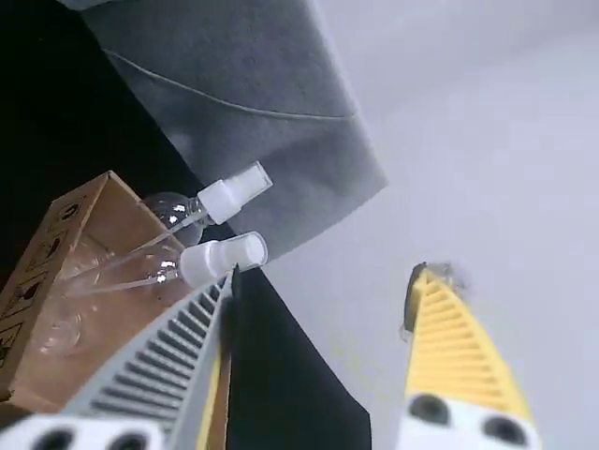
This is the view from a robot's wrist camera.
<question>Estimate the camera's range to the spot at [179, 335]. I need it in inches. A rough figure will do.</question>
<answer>4 inches</answer>
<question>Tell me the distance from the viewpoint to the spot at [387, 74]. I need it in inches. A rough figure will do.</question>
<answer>36 inches</answer>
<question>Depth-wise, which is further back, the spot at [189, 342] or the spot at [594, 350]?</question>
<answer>the spot at [594, 350]</answer>
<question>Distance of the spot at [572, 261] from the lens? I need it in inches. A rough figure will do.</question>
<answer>26 inches</answer>
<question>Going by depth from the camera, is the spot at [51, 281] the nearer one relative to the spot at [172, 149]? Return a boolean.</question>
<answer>true</answer>
